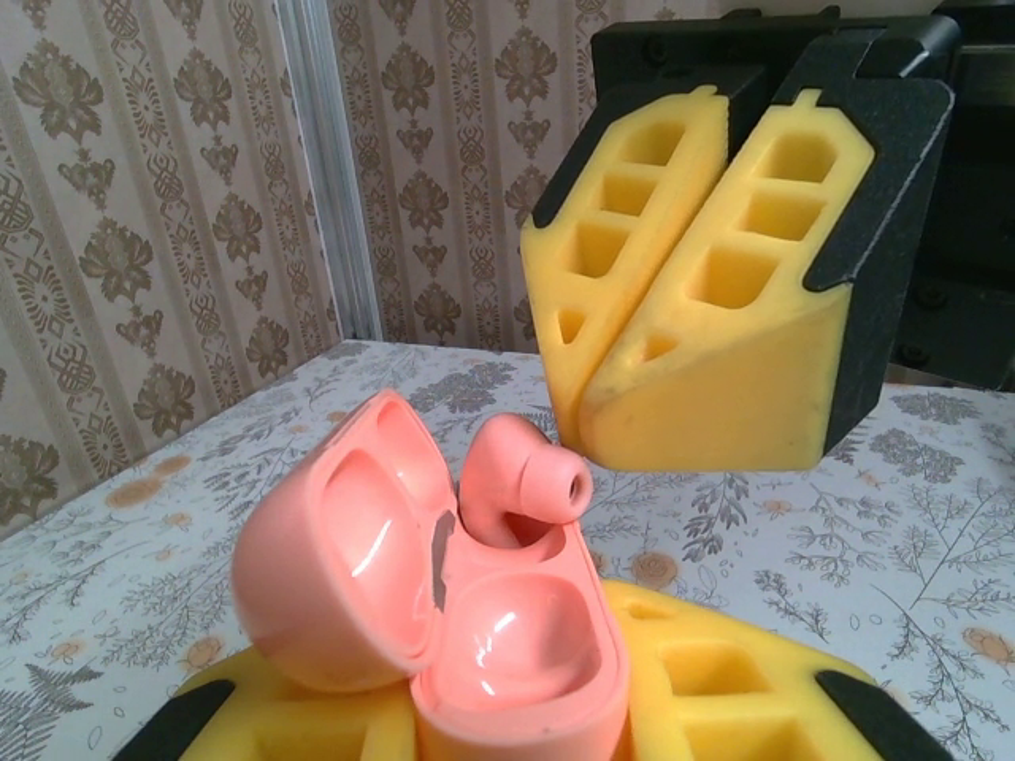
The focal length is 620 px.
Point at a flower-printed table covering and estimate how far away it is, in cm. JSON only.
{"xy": [903, 539], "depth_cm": 37.0}
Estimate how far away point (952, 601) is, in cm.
32.4
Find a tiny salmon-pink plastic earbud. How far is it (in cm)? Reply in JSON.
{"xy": [509, 476], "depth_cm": 9.3}
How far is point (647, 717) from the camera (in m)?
0.06
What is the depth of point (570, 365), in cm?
9.3
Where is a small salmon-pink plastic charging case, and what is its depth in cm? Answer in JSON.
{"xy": [492, 634], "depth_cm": 7.2}
